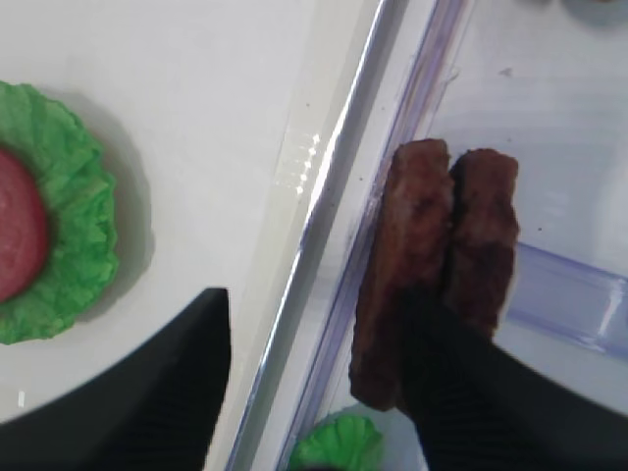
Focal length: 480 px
The depth of point (526,237) is 20.7 cm.
The camera sees point (269,414) at a depth of 23.6 cm.
The distance from the camera to point (305,76) is 21.1 cm.
As far as I can tell, point (44,103) is 20.6 cm from the camera.
The range offset of point (193,73) beyond point (202,428) is 12.0 cm.
The distance from point (526,237) to point (202,428) is 16.1 cm.
The distance from the camera to point (3,310) is 22.3 cm.
